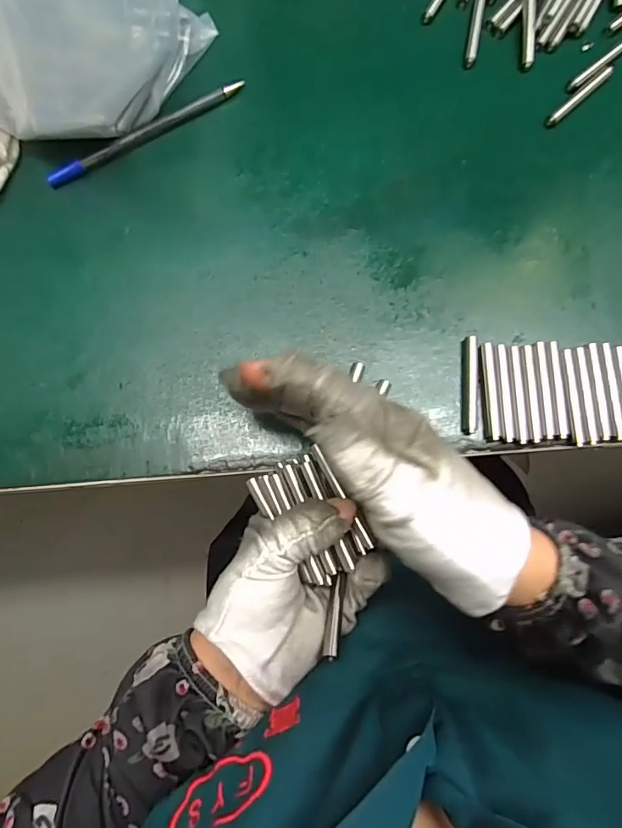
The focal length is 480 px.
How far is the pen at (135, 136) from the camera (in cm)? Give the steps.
Edges: (49, 183), (244, 85)
True span across the line of sight ≈ 14.4 cm
Span in pixels = √((244 − 49)² + (183 − 85)²) = 218 px
Depth = focal length × true span / span in pixels = 480 × 14.4 / 218 = 31.7 cm
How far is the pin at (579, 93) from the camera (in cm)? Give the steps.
Edges: (546, 126), (612, 66)
True span across the line of sight ≈ 5.9 cm
Span in pixels = √((612 − 546)² + (126 − 66)²) = 89 px
Depth = focal length × true span / span in pixels = 480 × 5.9 / 89 = 31.8 cm
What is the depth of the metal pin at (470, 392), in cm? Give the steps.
Edges: (470, 336), (469, 436)
True span across the line of sight ≈ 6.0 cm
Span in pixels = √((470 − 469)² + (436 − 336)²) = 100 px
Depth = focal length × true span / span in pixels = 480 × 6.0 / 100 = 28.8 cm
